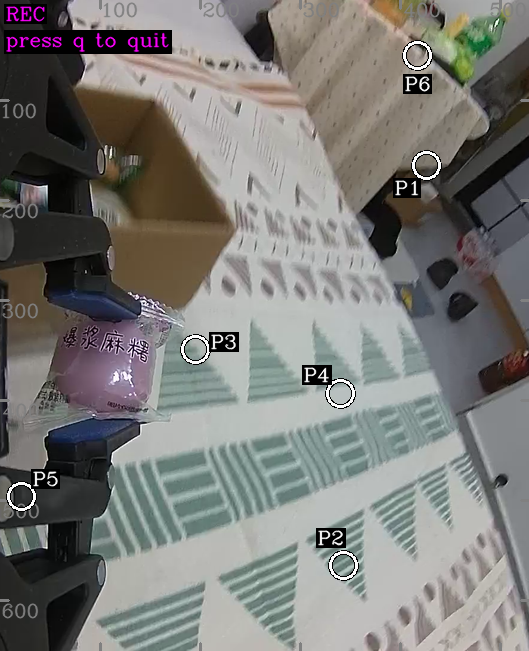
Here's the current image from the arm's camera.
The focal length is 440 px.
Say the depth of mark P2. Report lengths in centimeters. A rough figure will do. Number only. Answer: 30
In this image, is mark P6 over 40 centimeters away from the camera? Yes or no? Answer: Yes.
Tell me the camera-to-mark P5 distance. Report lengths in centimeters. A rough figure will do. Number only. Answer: 6
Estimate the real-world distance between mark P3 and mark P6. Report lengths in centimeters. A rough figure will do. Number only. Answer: 74
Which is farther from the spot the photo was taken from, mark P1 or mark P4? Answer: mark P1
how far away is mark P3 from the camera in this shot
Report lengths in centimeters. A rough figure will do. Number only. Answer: 33
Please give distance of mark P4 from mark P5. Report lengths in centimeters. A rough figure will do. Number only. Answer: 37
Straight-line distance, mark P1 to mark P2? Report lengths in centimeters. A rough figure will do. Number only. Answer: 89
